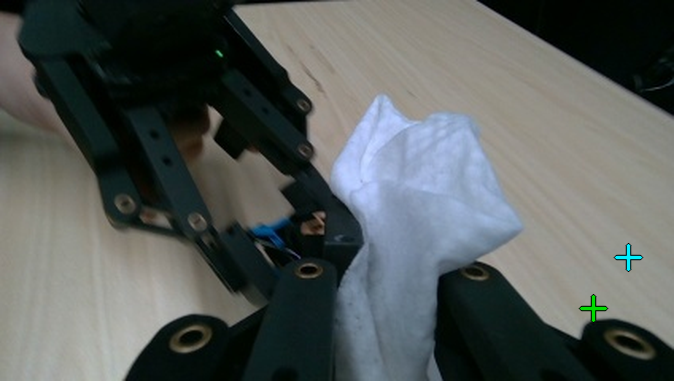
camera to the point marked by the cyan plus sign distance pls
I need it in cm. roughly 22.1cm
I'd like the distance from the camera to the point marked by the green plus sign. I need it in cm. roughly 19.3cm
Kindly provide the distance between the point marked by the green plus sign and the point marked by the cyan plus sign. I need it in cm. roughly 5.6cm
